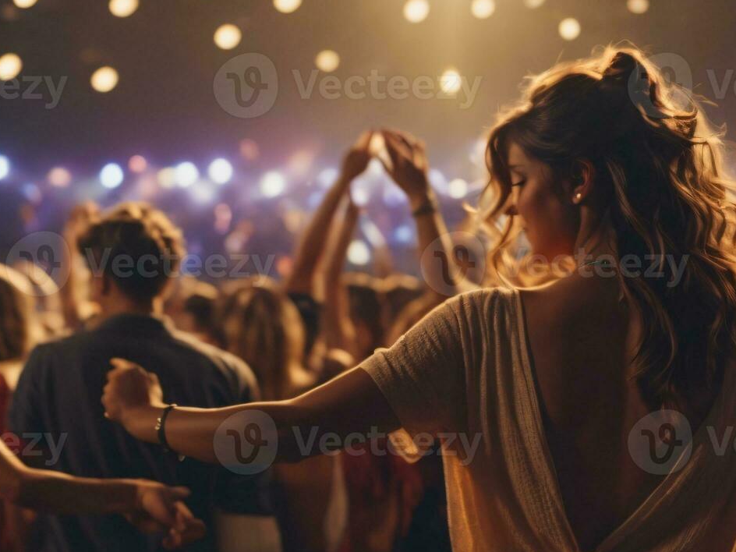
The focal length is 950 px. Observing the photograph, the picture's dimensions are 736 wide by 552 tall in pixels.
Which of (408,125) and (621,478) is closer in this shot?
(621,478)

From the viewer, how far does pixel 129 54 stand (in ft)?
15.4

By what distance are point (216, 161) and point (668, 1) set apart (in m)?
5.78

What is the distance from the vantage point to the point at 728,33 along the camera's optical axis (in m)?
4.80

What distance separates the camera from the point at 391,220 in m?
10.7

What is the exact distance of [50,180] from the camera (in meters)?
12.2

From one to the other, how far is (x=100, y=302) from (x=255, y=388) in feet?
1.58

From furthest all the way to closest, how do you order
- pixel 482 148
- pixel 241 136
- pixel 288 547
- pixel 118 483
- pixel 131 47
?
pixel 241 136 → pixel 131 47 → pixel 288 547 → pixel 118 483 → pixel 482 148

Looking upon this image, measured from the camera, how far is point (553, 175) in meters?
1.49

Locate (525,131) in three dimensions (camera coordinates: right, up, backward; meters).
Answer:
(0.25, 0.23, -1.51)

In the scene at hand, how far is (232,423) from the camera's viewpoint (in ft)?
4.61

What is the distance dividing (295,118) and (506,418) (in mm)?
6715

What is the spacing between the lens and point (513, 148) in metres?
1.53

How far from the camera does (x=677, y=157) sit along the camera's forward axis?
4.92ft

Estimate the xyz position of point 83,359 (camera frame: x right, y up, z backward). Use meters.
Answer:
(-0.75, -0.22, -2.52)

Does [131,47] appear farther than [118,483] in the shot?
Yes

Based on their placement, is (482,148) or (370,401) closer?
(370,401)

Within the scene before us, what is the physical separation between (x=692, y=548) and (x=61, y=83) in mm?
4139

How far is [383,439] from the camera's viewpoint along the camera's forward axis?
10.4 feet

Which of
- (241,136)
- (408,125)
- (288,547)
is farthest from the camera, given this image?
(241,136)

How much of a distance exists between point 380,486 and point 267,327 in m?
0.64

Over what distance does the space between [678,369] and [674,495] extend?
192 mm

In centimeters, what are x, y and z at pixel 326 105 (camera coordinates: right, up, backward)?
(-29, 118, -657)
